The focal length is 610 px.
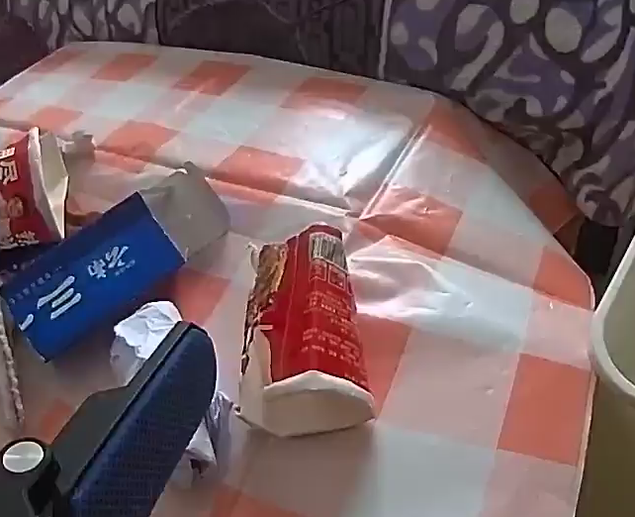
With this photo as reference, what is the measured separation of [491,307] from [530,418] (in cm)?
7.2

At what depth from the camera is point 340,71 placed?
20.95 inches

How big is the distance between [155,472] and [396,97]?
1.375ft

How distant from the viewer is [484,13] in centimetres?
45.3

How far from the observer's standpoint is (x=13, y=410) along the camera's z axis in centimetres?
29.1

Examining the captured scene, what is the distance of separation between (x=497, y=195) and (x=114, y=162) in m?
0.28

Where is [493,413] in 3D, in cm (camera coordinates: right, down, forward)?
(7.9, 7.4, 27.2)

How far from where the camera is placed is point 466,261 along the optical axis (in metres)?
0.36

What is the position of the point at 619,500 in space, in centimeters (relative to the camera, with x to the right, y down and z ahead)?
(19.4, 17.5, 36.0)

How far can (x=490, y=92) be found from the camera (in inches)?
18.65

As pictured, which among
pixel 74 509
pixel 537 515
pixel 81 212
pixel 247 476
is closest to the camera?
pixel 74 509

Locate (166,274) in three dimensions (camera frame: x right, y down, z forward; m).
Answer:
(-0.084, 0.011, 0.330)

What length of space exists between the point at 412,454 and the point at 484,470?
0.03 m

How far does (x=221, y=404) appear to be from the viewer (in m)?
0.28

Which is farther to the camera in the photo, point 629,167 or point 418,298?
point 629,167

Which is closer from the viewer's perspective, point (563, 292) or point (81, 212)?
point (563, 292)

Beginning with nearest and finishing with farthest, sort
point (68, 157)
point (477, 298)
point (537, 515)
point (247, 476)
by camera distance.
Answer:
1. point (537, 515)
2. point (247, 476)
3. point (477, 298)
4. point (68, 157)

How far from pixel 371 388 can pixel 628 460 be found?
0.16 metres

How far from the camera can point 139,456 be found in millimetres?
92

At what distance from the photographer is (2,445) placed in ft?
0.97

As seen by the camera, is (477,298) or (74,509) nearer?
(74,509)

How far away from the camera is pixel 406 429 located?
27.5 centimetres

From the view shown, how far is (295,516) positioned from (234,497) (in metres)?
0.03
